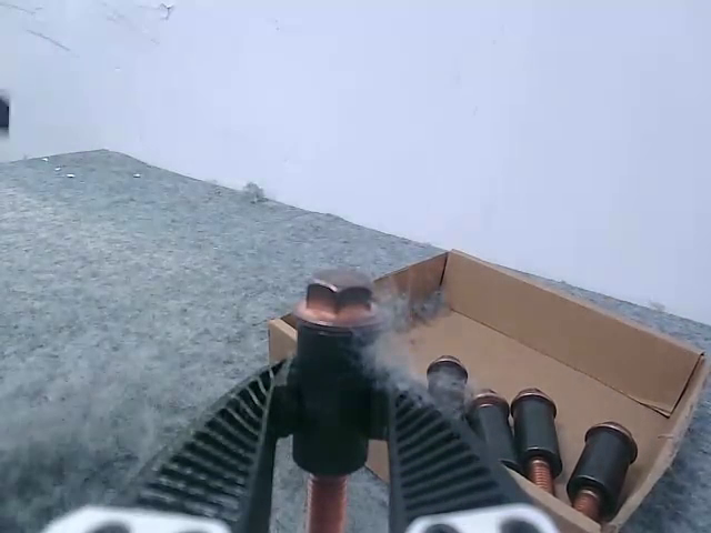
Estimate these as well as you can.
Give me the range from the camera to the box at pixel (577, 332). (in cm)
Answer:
32.5
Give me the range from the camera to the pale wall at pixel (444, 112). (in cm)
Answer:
46.1
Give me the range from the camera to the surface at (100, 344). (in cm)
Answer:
31.6
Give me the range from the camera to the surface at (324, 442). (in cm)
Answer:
11.8
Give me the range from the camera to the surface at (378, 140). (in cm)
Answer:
50.2
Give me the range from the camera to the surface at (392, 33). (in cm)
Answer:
46.1
